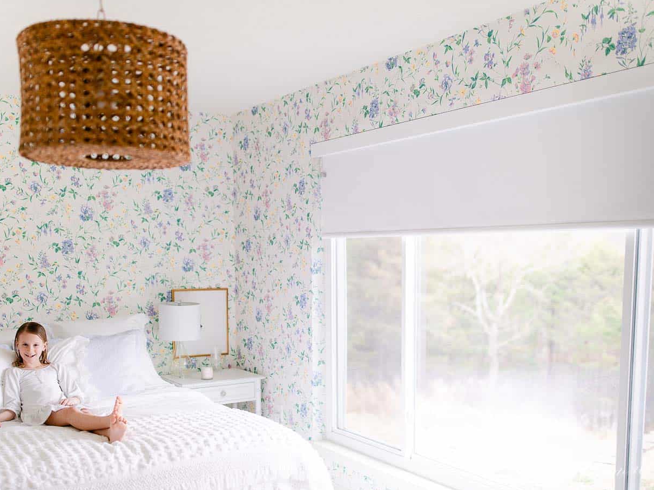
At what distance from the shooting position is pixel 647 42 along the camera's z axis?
85.4 inches

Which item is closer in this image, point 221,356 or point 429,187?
point 429,187

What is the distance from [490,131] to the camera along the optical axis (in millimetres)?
2674

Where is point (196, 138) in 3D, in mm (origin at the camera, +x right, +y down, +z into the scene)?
(-958, -777, 4351)

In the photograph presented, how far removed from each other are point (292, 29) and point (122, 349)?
6.72 feet

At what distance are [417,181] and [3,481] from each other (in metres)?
2.16

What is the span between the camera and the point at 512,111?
2559 millimetres

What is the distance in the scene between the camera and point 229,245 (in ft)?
14.9

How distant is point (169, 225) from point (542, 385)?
8.85 feet

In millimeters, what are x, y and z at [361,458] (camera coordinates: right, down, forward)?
(192, 1214, 3393)

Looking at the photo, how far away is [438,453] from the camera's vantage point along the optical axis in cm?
319

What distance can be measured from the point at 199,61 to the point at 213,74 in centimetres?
26

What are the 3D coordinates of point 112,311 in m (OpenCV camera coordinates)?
(-1.47, 0.46, 4.04)

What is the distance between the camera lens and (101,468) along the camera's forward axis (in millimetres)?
2129

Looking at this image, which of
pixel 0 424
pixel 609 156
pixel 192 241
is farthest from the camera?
pixel 192 241

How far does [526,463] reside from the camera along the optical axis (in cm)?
281

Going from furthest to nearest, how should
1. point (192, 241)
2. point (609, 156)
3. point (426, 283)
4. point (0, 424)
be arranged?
point (192, 241), point (426, 283), point (0, 424), point (609, 156)

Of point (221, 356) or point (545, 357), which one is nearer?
point (545, 357)

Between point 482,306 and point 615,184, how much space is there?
49.1 inches

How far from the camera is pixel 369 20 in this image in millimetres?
2610

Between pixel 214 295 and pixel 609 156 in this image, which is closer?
pixel 609 156

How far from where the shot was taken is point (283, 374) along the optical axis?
3990 millimetres

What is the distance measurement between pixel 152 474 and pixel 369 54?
2.21 metres
